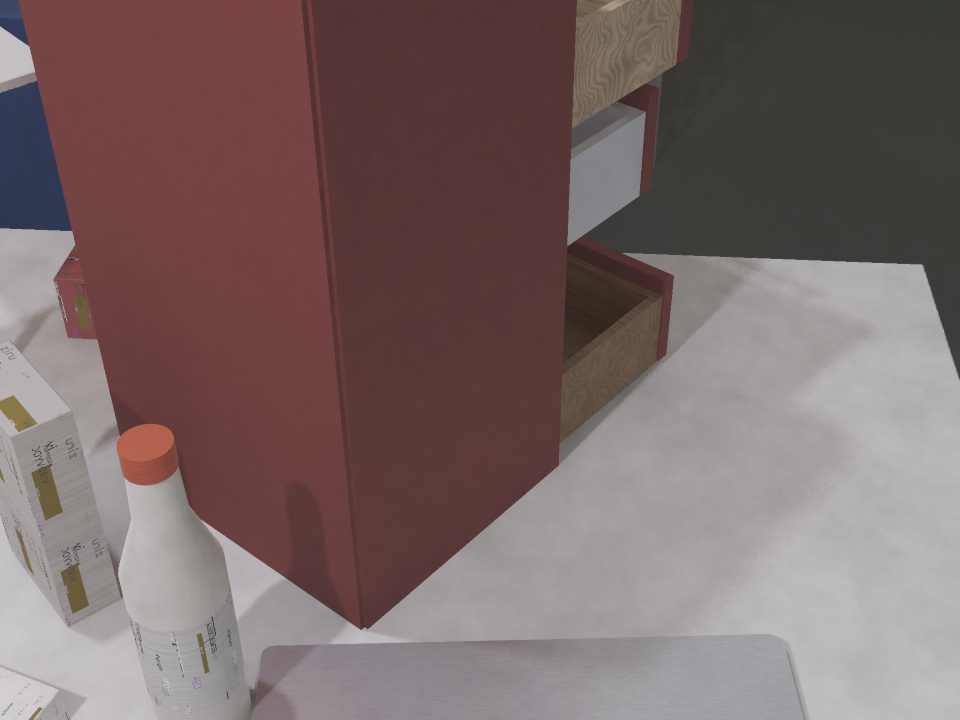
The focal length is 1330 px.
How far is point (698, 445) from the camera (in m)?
1.04
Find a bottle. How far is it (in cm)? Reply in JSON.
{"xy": [177, 590], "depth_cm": 73.5}
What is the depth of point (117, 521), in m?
0.98
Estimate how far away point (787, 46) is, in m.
3.06
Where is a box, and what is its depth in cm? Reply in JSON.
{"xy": [50, 494], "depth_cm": 83.6}
